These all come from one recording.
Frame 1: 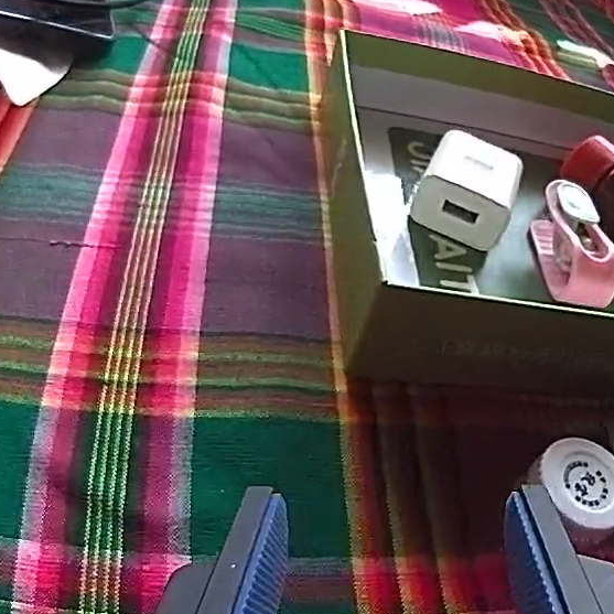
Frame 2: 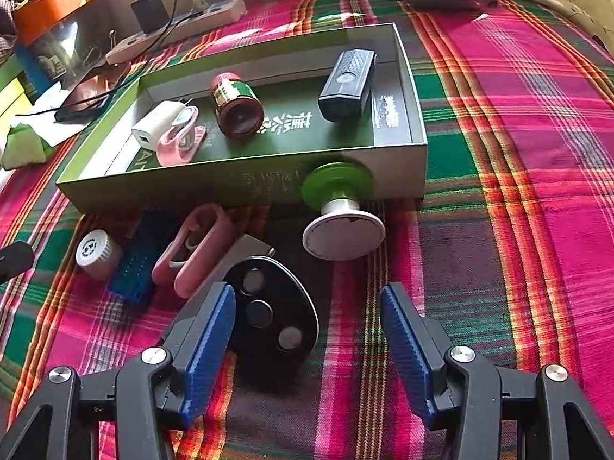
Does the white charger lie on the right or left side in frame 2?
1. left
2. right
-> 1
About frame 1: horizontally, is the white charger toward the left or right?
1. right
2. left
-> 1
